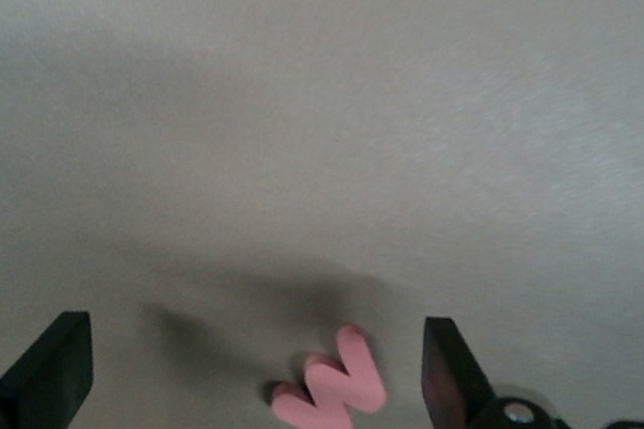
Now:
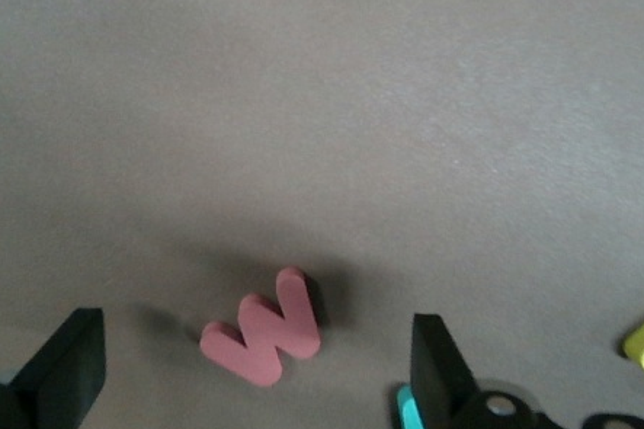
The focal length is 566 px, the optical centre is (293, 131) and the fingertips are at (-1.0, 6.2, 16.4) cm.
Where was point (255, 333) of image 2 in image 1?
[323, 393]
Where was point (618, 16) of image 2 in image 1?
[633, 57]
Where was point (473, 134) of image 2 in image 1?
[504, 178]
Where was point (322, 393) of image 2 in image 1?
out of view
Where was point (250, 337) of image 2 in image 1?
[319, 396]
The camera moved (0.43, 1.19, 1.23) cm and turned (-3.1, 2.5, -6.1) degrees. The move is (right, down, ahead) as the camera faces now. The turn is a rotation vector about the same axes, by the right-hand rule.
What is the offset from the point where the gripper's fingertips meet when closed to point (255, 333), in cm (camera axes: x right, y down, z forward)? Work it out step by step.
Same point in image 1: (323, 393)
Lens distortion: small
With the camera's turn undone = (323, 393) rotated by (3.1, -2.5, 6.1) degrees = (272, 357)
Parallax in y = 357 - 333 = 24 px
Pixels from centre = 357 - 131 = 226 px
Depth = (focal length × move down - pixels from centre × move ahead) / parallax = (566 × 1.19 - 226 × 1.23) / 24 = (673.54 - 277.98) / 24 = 395.56 / 24 = 16.5 cm
Right of the camera = (x - centre x) × depth / focal length = (255 - 293) × 16.5 / 566 = -1.1 cm
Down from the camera = (y - centre y) × depth / focal length = (333 - 131) × 16.5 / 566 = 5.9 cm
From the fingertips = (right, down, depth) - fingertips = (-1.1, 5.9, 16.5) - (-1.0, 6.2, 16.4) = (-0.1, -0.3, 0.1) cm
Between the fingers? yes
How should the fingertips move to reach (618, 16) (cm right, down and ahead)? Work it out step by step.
Same point in image 1: (633, 57)
Lens distortion: small
With the camera's turn undone = (633, 57) rotated by (3.1, -2.5, 6.1) degrees = (610, 63)
Parallax in y = 63 - 16 = 47 px
Pixels from centre = 63 - 131 = -68 px
Depth = (focal length × move down - pixels from centre × move ahead) / parallax = (566 × 1.19 - (-68) × 1.23) / 47 = (673.54 - (-83.64)) / 47 = 757.18 / 47 = 16.1 cm
Right of the camera = (x - centre x) × depth / focal length = (618 - 293) × 16.1 / 566 = 9.2 cm
Down from the camera = (y - centre y) × depth / focal length = (16 - 131) × 16.1 / 566 = -3.3 cm
From the fingertips = (right, down, depth) - fingertips = (9.2, -3.3, 16.1) - (-1.0, 6.2, 16.4) = (10.2, -9.5, -0.3) cm
Between the fingers? no
